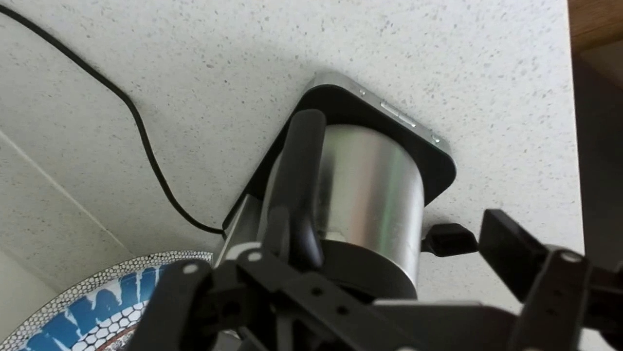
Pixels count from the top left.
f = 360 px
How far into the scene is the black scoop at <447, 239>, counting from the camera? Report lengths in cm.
I'd say 42.3 centimeters.
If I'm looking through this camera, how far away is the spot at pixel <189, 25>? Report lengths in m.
Its depth is about 0.337 meters.
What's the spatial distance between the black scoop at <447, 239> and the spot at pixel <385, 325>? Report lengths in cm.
They're about 37.8 centimeters apart.
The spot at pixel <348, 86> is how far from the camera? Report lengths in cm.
Somewhere near 32.1 centimeters.
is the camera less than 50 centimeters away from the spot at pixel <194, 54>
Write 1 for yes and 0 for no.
1
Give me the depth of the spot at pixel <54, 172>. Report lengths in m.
Roughly 0.492 meters.
